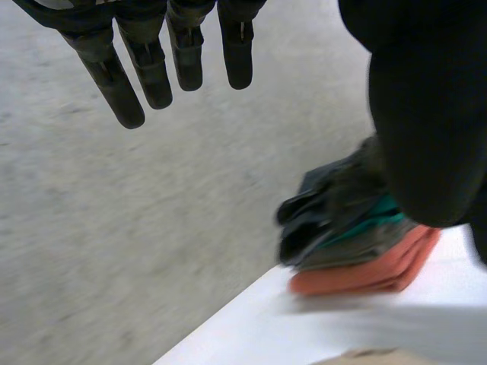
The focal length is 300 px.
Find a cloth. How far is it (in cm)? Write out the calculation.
Location: (361, 249)
Edges: (354, 237), (364, 262)
Apparent size = √((364 − 354)² + (262 − 237)²) = 27 px
Real size ≈ 3.9 cm
Depth = focal length × real size / apparent size = 300 × 3.9 / 27 = 43.3 cm
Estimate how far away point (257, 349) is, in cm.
44.7
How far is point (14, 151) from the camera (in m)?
0.575
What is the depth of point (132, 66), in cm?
78.1
